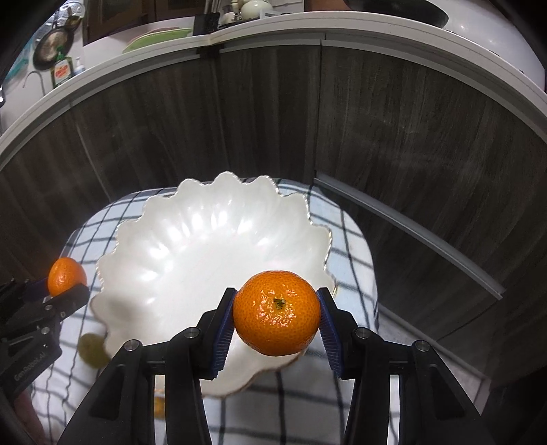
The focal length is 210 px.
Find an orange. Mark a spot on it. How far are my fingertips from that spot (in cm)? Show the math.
Where the fingertips would meet: at (278, 293), depth: about 12.9 cm
Orange: at (276, 308), depth: about 9.0 cm
Ahead = object depth - fingertip depth = 9.0 - 12.9 = -3.9 cm
Right of the fingertips: about -0.1 cm
Down from the fingertips: about -0.4 cm
Straight-line distance = sqrt(ahead^2 + right^2 + down^2) = sqrt((-3.9)^2 + (-0.1)^2 + (-0.4)^2) = 3.9 cm
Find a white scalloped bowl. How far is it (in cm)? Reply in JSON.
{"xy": [196, 243], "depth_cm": 29.3}
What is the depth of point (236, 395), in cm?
16.5
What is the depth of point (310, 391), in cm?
16.5
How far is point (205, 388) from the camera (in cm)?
12.7
